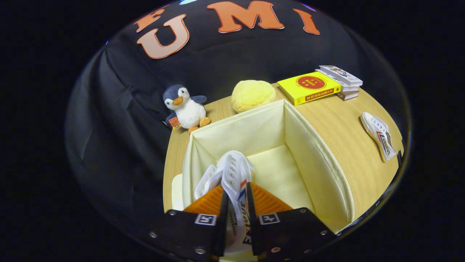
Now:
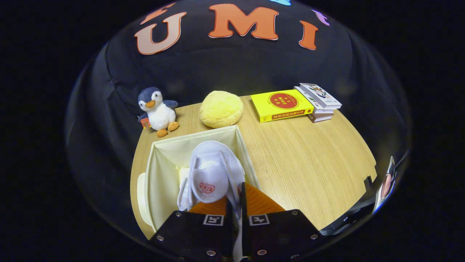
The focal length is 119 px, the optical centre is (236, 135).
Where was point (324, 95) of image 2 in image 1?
[345, 74]
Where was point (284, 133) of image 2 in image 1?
[322, 113]
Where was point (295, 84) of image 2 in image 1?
[315, 67]
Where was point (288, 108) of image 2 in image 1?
[318, 88]
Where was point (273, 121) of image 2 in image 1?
[307, 102]
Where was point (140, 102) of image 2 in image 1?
[166, 100]
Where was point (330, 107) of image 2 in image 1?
[354, 84]
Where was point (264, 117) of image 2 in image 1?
[298, 99]
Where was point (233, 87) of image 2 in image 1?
[257, 76]
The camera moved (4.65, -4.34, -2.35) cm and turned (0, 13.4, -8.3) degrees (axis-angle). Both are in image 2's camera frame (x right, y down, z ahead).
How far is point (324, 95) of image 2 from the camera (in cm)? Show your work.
Match in image 1: (345, 74)
Lens distortion: too large to triangulate
Depth by eye ≈ 48.9 cm
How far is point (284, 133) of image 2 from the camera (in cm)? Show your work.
Match in image 1: (322, 113)
Lens distortion: too large to triangulate
Depth by eye ≈ 43.6 cm
